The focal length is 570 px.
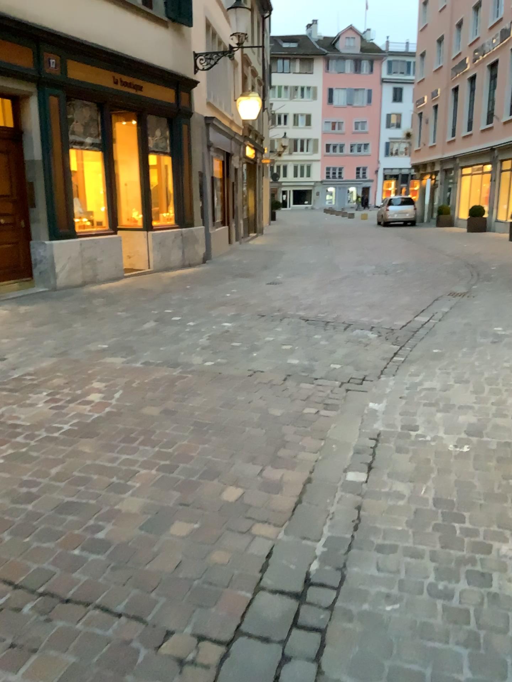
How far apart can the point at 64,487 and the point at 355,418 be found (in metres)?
1.72

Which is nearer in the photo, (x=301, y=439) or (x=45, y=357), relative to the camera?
(x=301, y=439)

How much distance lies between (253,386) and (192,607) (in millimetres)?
2218

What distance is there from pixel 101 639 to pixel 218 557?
52cm

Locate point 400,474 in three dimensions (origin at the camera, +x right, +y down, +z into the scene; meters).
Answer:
(0.69, 0.67, 2.71)

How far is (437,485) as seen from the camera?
2.60 metres

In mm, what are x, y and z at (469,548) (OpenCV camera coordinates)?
(796, 800, 2109)

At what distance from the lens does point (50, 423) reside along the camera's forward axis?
10.8 ft

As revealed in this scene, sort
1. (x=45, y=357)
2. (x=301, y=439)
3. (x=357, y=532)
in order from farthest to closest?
(x=45, y=357) → (x=301, y=439) → (x=357, y=532)

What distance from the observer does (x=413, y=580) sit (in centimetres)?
194

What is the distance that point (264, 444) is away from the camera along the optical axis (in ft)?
9.93

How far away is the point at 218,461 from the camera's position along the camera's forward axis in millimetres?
2830

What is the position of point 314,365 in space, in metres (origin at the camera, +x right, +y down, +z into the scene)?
(0.48, 0.25, 4.53)

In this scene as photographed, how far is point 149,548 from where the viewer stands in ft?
6.90

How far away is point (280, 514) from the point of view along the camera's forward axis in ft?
7.75

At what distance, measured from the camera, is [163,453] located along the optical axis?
9.52 feet

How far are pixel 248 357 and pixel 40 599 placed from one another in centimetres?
299

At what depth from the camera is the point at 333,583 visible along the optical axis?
1.94 meters

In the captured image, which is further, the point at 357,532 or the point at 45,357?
the point at 45,357

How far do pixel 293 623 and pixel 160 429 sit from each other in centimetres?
163

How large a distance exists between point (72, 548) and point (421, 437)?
193 cm

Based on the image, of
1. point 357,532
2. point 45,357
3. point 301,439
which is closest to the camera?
point 357,532
